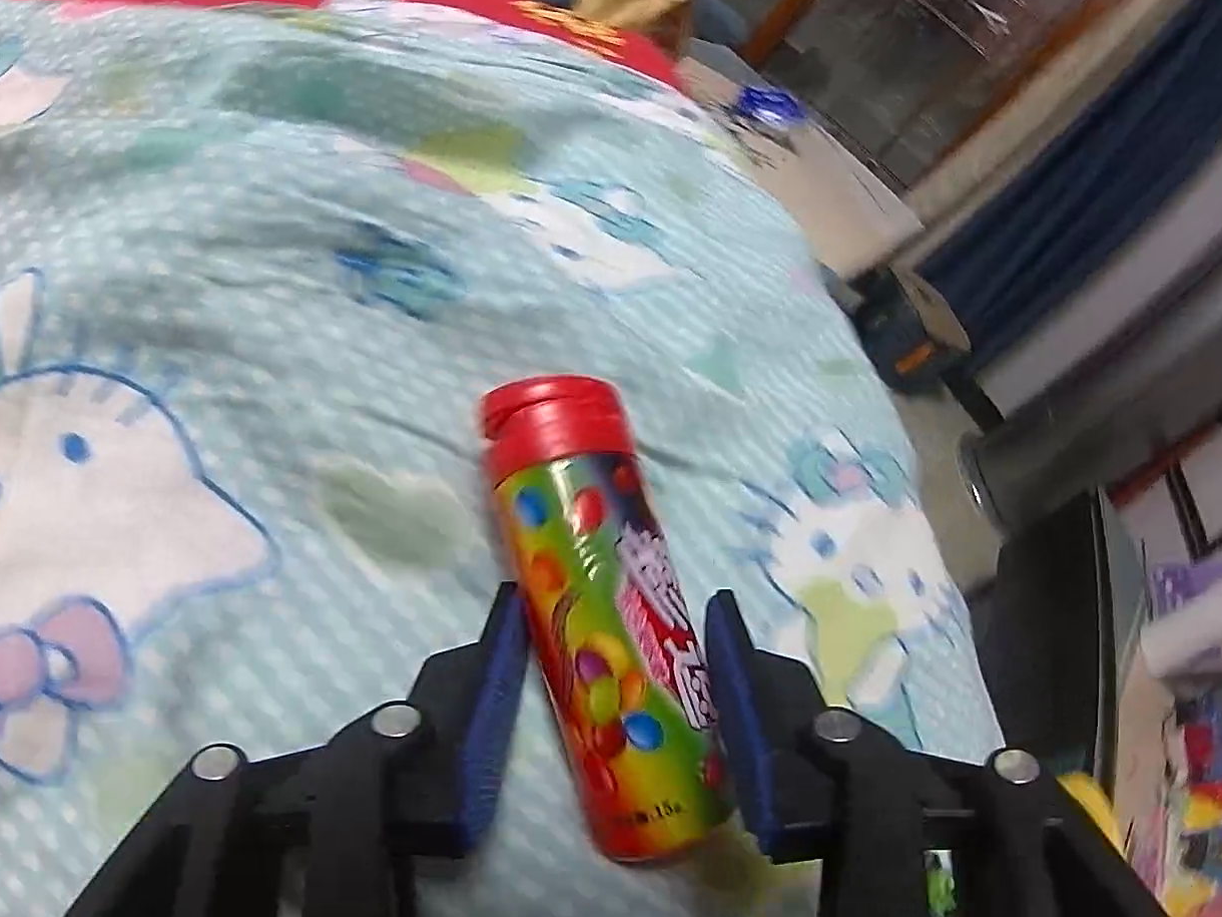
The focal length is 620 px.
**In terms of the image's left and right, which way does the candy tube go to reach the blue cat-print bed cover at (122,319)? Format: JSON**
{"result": "left"}

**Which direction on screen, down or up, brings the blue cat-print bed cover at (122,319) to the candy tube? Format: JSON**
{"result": "down"}

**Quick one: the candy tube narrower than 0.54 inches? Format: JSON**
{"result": false}

